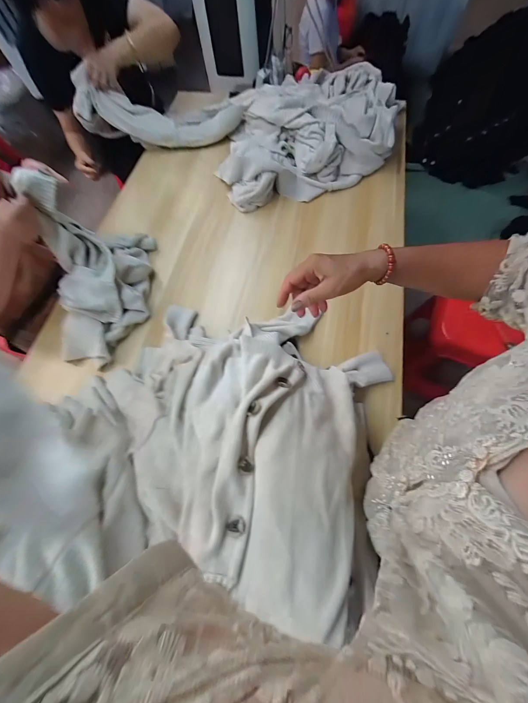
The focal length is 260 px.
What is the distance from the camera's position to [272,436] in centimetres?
40.7

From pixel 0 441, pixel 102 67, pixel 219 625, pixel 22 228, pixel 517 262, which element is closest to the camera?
pixel 219 625

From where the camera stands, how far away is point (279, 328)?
65.9 cm

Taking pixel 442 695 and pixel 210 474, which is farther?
pixel 210 474

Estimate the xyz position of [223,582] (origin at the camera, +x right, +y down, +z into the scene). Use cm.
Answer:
(-5.5, 31.6, 34.7)

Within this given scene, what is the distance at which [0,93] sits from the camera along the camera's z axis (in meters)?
1.678

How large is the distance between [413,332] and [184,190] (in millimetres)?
1350

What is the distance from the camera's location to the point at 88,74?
2.800ft

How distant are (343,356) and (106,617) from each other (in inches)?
24.94

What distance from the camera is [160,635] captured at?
0.378ft

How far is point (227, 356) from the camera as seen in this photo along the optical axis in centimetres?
50.5

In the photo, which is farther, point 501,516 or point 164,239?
point 164,239

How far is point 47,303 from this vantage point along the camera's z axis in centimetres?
83.6

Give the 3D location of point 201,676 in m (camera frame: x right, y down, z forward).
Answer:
(-0.025, 0.132, 0.103)

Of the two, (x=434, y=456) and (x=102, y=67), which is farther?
(x=102, y=67)

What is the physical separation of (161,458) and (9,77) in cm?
260.9

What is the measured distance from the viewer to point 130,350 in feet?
2.376

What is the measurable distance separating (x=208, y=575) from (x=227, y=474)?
12.7 cm

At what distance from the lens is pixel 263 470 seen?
15.01 inches

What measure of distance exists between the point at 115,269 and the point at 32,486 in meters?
0.583

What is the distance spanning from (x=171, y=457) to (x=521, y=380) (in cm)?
46.5

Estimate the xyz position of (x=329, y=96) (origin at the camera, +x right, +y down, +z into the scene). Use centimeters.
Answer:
(23.7, -91.6, 93.3)

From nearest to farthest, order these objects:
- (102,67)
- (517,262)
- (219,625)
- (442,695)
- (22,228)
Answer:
(442,695) < (219,625) < (517,262) < (22,228) < (102,67)
